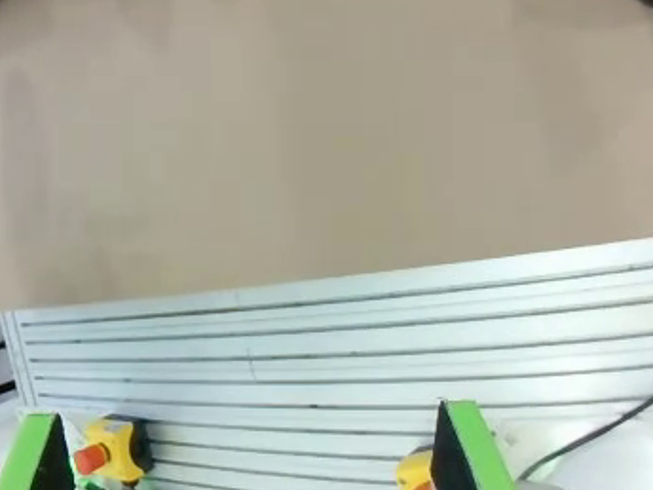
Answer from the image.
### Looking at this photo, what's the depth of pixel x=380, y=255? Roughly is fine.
Around 21 inches.

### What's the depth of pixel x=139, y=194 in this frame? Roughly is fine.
Pixel x=139, y=194 sits about 26 inches away.

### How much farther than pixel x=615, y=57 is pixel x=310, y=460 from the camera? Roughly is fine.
Close to 15 inches.

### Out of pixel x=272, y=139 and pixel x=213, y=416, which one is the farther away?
I think pixel x=213, y=416.

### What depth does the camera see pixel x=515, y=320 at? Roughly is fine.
Close to 25 inches.

